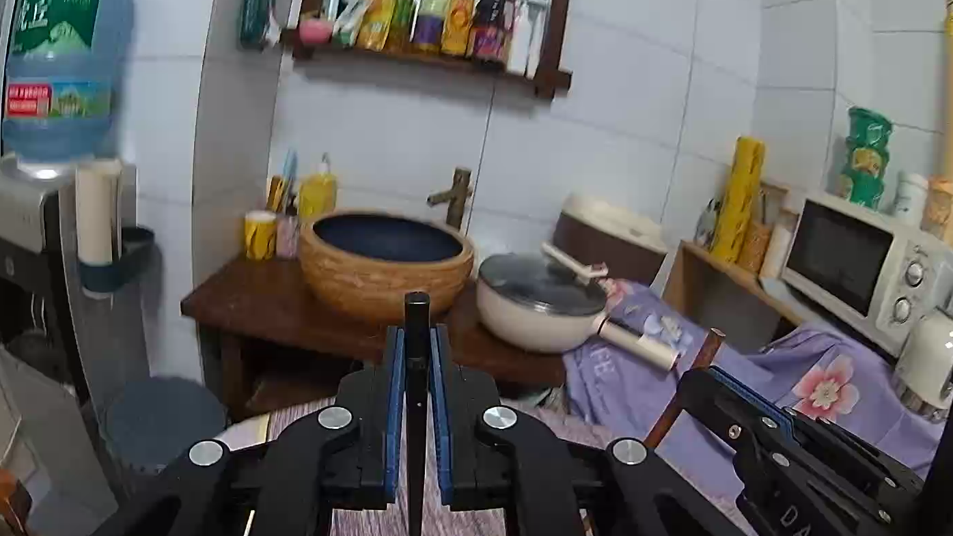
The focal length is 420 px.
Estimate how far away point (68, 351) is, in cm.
57.7
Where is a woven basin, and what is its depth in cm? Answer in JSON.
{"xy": [352, 286], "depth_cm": 76.4}
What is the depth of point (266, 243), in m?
1.02
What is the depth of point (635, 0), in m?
0.96
